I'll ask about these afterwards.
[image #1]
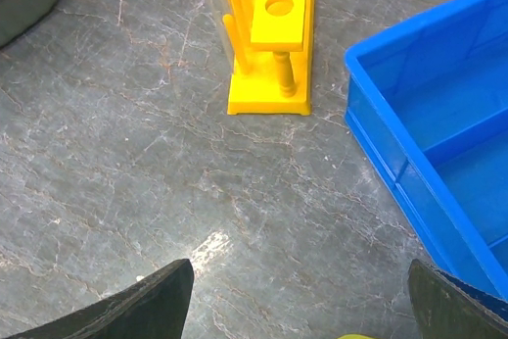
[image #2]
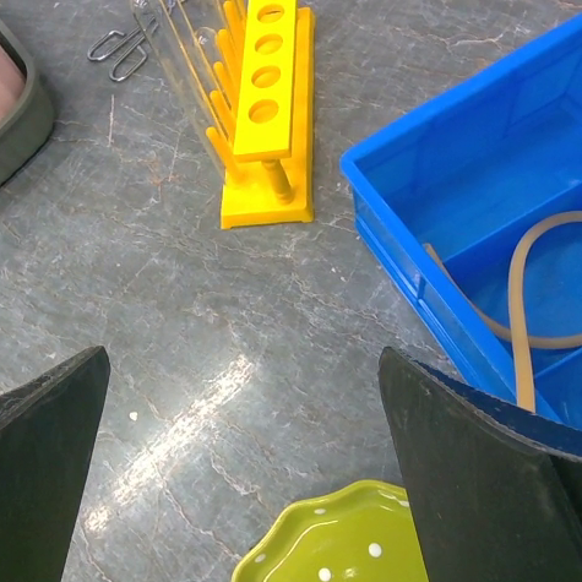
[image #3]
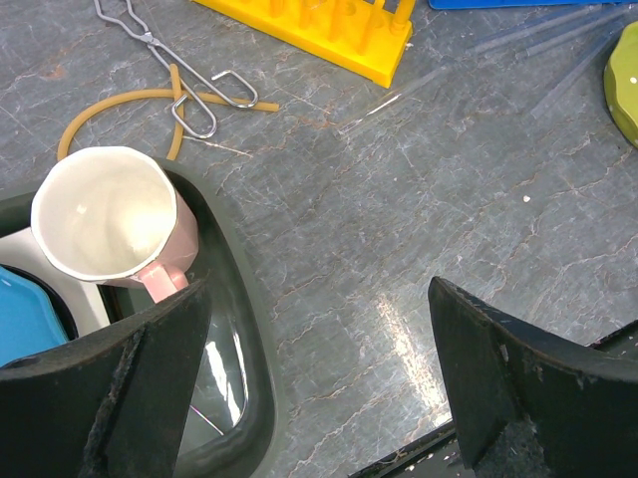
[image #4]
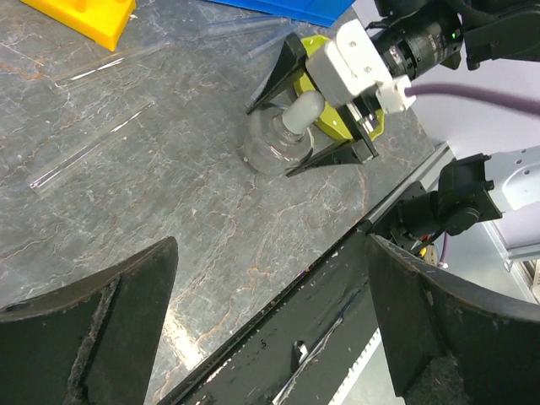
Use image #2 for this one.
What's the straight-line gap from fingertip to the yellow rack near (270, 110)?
roughly 24.1 centimeters
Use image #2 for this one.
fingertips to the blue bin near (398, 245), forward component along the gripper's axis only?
Approximately 12.2 centimeters.
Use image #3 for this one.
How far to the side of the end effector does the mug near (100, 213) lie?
My estimate is 14.5 centimeters left.
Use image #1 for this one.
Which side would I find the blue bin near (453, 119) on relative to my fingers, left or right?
Confirmed: right.
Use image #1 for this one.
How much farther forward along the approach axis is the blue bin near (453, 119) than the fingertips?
Roughly 21.8 centimeters.
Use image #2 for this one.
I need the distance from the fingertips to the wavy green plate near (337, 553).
Approximately 21.1 centimeters.
